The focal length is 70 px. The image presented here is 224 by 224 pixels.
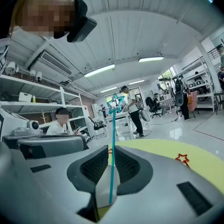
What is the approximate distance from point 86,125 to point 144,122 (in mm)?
2724

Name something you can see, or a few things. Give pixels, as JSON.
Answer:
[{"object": "red star stick", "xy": [182, 158]}]

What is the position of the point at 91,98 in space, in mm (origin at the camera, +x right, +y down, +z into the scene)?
(-1688, -1112, 5276)

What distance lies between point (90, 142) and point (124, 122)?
5.145 feet

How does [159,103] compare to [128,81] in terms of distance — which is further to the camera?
[128,81]

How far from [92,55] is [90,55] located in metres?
0.098

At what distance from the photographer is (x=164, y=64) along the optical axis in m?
2.953

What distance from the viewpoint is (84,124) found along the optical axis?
8.723ft

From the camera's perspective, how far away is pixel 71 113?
2.658 m

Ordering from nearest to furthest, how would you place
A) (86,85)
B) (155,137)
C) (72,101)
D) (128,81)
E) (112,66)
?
(155,137)
(112,66)
(72,101)
(86,85)
(128,81)

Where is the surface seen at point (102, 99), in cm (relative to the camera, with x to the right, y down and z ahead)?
(-75.2, -92.3, 496.0)

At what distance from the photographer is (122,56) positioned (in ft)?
7.177

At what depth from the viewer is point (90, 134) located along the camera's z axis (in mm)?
2812

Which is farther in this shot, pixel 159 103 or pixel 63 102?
pixel 159 103

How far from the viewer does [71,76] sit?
8.219ft

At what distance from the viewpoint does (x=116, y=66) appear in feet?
8.253

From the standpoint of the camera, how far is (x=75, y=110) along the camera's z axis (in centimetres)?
266.7

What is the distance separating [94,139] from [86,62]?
311.7cm
